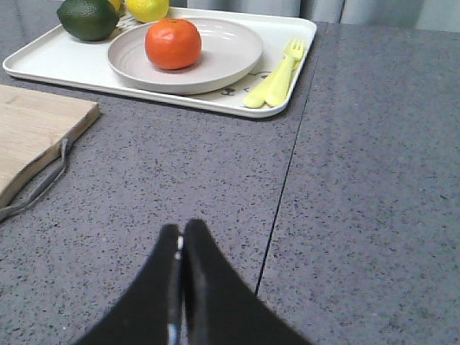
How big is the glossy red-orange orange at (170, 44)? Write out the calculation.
Actual span ≈ 6.8 cm
Edge pixels: (145, 44), (201, 44)
Span in the image = 201 - 145 = 56 px
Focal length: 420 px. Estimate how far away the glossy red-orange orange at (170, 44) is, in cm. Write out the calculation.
Distance = focal length × actual span / span in the image = 420 × 6.8 / 56 = 51.0 cm
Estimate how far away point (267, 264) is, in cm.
29.6
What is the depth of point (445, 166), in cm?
36.3
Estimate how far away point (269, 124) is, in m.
0.435
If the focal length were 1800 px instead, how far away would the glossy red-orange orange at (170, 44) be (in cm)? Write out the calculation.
Distance = focal length × actual span / span in the image = 1800 × 6.8 / 56 = 218.6 cm
